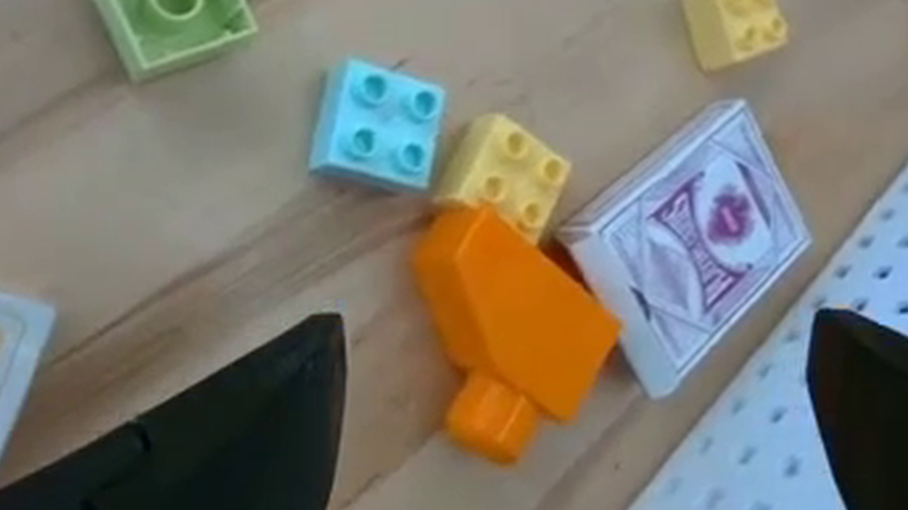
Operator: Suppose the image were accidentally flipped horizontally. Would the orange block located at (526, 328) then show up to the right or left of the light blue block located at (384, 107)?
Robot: Left.
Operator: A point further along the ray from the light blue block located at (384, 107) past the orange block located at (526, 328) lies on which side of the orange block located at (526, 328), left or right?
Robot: Right.
